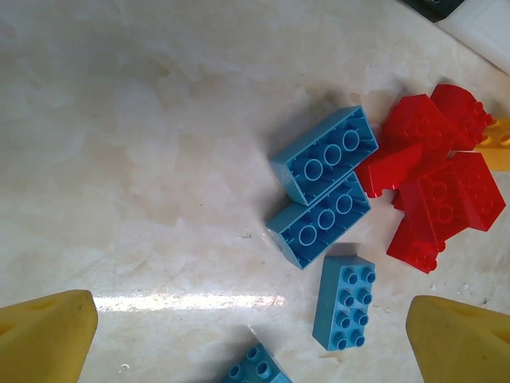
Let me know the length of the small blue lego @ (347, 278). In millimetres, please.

Roughly 65 mm

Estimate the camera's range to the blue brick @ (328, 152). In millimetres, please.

Roughly 196 mm

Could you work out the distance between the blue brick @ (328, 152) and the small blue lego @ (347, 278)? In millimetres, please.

Roughly 86 mm

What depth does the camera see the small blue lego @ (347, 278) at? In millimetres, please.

Roughly 210 mm

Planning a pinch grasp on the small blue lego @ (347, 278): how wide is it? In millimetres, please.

Roughly 36 mm

